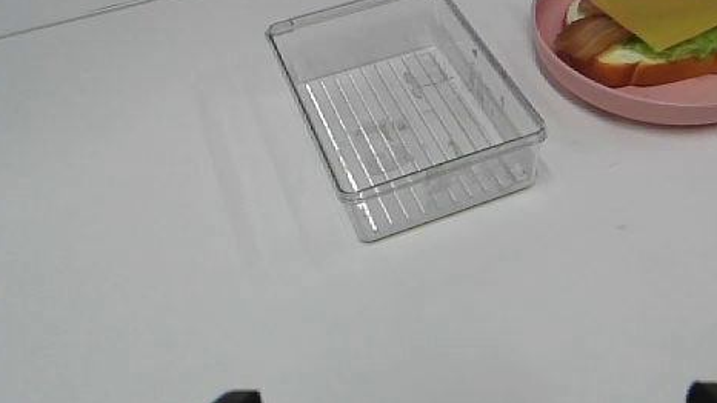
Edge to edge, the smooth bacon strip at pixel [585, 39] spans 4.6 centimeters.
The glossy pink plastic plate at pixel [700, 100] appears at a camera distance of 53.9 centimeters.
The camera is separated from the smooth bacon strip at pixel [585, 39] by 55.2 centimeters.
